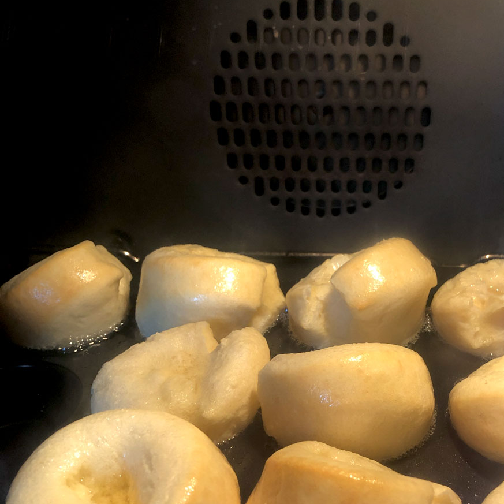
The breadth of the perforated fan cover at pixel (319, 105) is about 15.6 cm.
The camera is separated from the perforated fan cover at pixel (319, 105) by 51.6 cm.
